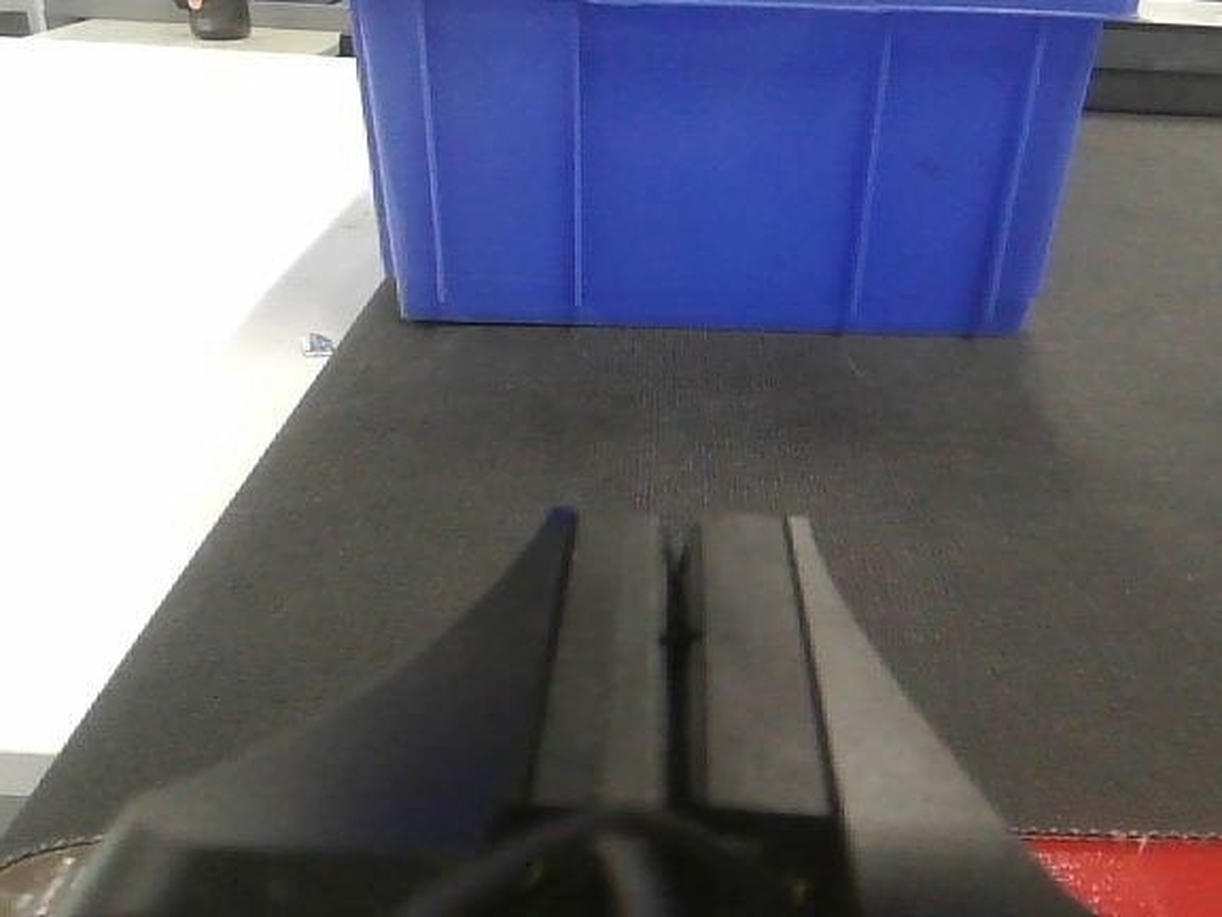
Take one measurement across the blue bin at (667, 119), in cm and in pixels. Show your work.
Real size ≈ 31.7 cm
Endpoints: (363, 111), (1076, 131)
Size in pixels = √((1076 − 363)² + (131 − 111)²) = 713 px
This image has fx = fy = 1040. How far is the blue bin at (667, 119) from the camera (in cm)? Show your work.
Distance from the camera = focal length × real size / size in pixels = 1040 × 31.7 / 713 = 46.2 cm
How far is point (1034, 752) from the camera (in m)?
0.274
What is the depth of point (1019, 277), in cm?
50.1
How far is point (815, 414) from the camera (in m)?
0.440
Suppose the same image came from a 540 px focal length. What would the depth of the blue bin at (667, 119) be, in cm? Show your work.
Distance from the camera = focal length × real size / size in pixels = 540 × 31.7 / 713 = 24.0 cm
